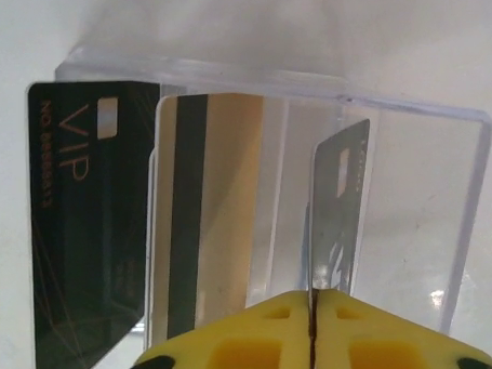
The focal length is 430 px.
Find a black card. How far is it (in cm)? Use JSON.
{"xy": [90, 129], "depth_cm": 10.9}
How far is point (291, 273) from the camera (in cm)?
15.7
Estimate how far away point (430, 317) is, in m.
0.174
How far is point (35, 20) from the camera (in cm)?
13.8
